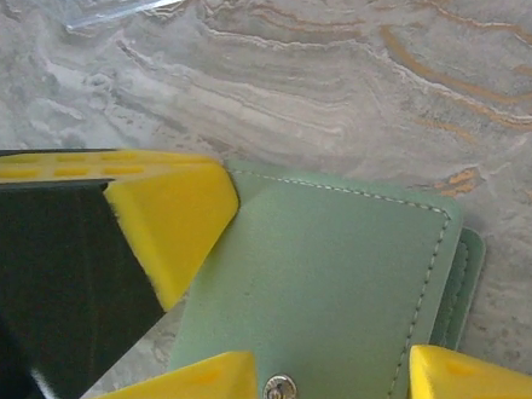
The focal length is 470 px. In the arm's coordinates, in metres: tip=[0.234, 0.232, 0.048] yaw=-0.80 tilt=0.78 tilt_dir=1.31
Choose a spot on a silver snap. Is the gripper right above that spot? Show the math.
Silver snap: at (281, 392)
Spot straight below the gripper: (365, 360)
Error right in the picture ≈ -0.021 m
Error up in the picture ≈ -0.007 m
Picture right, in the arm's axes = (cos(yaw), sin(yaw)) = (cos(-0.80), sin(-0.80)) = (0.697, -0.717)
Picture up, in the arm's axes = (-sin(yaw), cos(yaw)) = (0.717, 0.697)
Move = error right × picture right + error up × picture up = -0.021 × (0.697, -0.717) + (-0.007) × (0.717, 0.697) = (-0.020, 0.010) m
New position = tip + move = (0.234, 0.232) + (-0.020, 0.010) = (0.214, 0.242) m
Distance to move = √((-0.020)² + 0.010²) = 0.022 m
Lined up (within 0.02 m)? 0.022 ≥ 0.02, so no
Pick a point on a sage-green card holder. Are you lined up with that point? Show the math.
Sage-green card holder: at (334, 273)
Spot straight below the gripper: (365, 360)
Error right in the picture ≈ -0.008 m
Error up in the picture ≈ 0.020 m
Picture right, in the arm's axes = (cos(yaw), sin(yaw)) = (cos(-0.80), sin(-0.80)) = (0.697, -0.717)
Picture up, in the arm's axes = (-sin(yaw), cos(yaw)) = (0.717, 0.697)
Move = error right × picture right + error up × picture up = -0.008 × (0.697, -0.717) + 0.020 × (0.717, 0.697) = (0.009, 0.020) m
New position = tip + move = (0.234, 0.232) + (0.009, 0.020) = (0.243, 0.252) m
Distance to move = √(0.009² + 0.020²) = 0.022 m
Lined up (within 0.02 m)? 0.022 ≥ 0.02, so no
